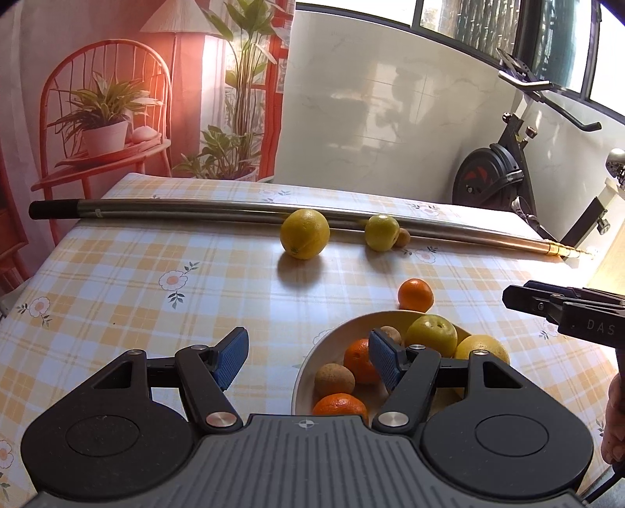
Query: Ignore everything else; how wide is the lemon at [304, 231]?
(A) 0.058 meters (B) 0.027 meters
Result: A
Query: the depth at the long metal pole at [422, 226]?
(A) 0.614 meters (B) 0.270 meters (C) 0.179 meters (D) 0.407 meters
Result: D
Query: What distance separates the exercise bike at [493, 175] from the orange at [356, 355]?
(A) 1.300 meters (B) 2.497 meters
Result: A
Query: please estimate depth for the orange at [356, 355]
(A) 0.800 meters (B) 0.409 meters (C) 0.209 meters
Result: C
